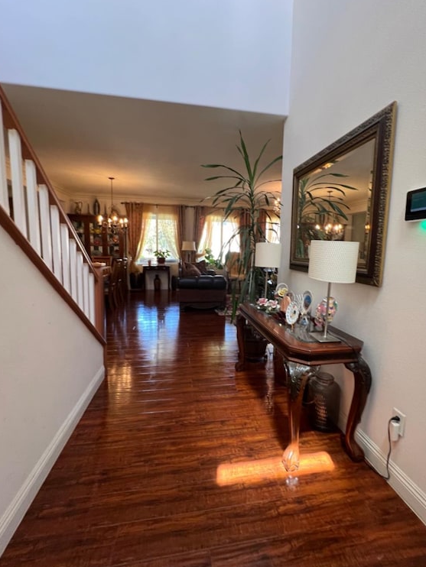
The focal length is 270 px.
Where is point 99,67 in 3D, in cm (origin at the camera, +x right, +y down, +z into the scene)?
(-99, -191, 235)

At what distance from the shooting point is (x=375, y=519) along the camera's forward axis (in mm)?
1264

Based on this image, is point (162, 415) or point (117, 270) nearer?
point (162, 415)

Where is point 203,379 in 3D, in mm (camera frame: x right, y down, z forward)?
(-82, 933, 2608)

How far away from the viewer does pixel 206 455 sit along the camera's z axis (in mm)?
1662

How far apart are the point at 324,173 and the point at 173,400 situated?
7.25 feet

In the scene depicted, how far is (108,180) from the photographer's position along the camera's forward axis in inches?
223

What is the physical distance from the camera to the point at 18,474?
129cm

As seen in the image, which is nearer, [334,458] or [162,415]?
[334,458]

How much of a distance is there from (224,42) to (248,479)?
3475 millimetres

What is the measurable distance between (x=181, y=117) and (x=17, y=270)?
2262 mm

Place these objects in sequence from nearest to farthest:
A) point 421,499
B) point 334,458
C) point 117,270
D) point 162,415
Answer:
point 421,499 → point 334,458 → point 162,415 → point 117,270

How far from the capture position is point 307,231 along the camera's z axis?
2.29m

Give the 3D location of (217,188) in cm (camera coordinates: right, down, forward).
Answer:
(12, -214, 591)

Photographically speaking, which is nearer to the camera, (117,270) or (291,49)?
(291,49)

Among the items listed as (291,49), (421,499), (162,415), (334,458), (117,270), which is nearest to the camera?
(421,499)

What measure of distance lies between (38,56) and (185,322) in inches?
141

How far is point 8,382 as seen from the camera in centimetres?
123

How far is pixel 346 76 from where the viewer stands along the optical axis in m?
1.72

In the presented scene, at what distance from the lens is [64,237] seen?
1.96 meters

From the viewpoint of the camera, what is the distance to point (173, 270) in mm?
7770

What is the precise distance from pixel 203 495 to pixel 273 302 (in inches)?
56.9

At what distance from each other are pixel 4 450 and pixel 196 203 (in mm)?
7150
